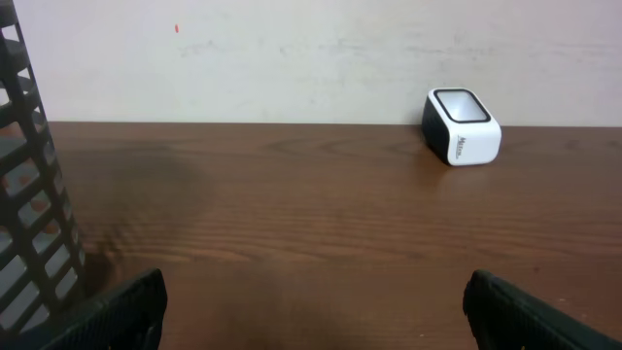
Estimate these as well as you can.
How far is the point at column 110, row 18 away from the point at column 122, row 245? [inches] 15.2 in or so.
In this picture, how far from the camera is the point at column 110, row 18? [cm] Roughly 49.8 cm from the viewpoint.
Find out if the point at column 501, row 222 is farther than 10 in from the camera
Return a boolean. True
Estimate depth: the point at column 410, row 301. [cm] Its depth is about 28.2 cm.
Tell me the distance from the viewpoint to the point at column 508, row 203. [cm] Approximately 41.0 cm.
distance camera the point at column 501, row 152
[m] Around 0.531 m.
